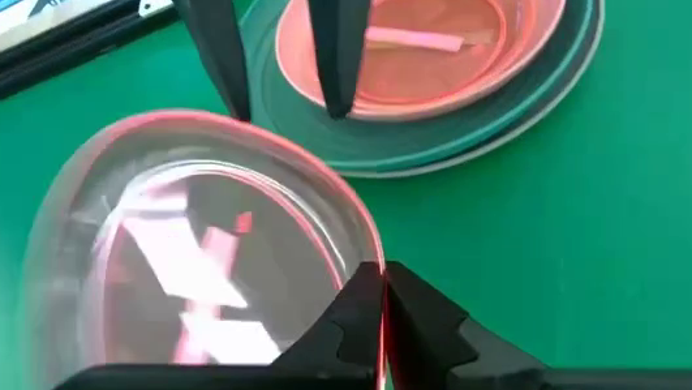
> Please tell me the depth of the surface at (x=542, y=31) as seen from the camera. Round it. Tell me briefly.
10 inches from the camera.
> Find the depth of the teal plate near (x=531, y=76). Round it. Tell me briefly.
It's roughly 10 inches from the lens.
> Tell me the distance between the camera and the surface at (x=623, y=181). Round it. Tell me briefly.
Looks like 9 inches.
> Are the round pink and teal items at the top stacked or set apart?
They are stacked, with the pink one on top of the teal one.
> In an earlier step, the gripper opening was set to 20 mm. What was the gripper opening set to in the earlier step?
The gripper opening was set to 20 mm.
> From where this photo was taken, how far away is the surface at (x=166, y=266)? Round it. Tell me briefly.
It's 6 inches away.
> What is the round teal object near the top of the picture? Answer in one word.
Plate
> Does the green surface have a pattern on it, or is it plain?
The green surface is plain.
